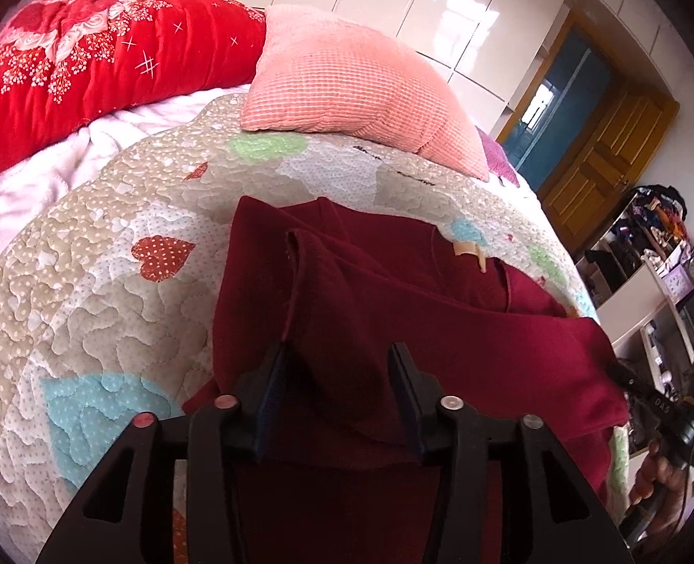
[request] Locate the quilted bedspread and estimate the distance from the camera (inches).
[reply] (111, 304), 4.9 inches
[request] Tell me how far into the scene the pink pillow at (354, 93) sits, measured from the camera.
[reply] About 11.3 inches.
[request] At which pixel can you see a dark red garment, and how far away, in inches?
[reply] (386, 304), 6.5 inches
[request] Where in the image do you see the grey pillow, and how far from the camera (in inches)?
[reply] The camera can't see the grey pillow from here.
